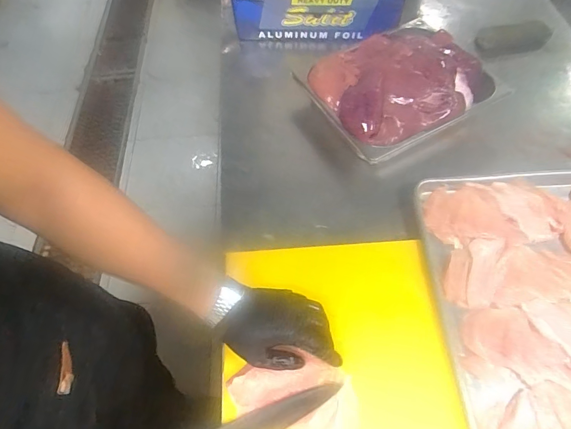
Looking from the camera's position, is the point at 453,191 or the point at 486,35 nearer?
the point at 453,191

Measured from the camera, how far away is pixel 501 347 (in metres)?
0.51

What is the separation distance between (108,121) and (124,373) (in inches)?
62.42

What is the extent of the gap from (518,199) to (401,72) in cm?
29.3

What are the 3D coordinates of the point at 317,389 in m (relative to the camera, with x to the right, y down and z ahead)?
(0.039, 0.217, 0.466)

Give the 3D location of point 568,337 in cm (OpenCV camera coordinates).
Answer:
(38.4, 16.6, 51.0)

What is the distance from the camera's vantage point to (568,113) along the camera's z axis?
0.75 m

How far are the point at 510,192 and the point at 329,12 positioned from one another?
0.52 metres

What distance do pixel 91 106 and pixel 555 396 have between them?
2.09 meters

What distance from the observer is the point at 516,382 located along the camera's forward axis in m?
0.48

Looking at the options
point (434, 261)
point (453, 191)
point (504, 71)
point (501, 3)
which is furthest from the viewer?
point (501, 3)

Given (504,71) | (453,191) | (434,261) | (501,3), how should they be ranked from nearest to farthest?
(434,261), (453,191), (504,71), (501,3)

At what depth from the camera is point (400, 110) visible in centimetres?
64.9

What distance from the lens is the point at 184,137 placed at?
186.2cm

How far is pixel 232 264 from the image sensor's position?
578 mm

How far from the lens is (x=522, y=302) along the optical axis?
536 millimetres

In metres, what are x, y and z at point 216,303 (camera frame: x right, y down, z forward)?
(-0.082, 0.106, 0.447)

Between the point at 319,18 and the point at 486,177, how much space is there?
0.48 m

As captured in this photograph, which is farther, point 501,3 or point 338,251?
point 501,3

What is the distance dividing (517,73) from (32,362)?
3.261 ft

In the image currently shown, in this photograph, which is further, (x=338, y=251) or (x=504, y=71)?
(x=504, y=71)

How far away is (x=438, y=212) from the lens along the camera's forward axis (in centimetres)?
60.6

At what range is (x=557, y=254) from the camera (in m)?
0.58
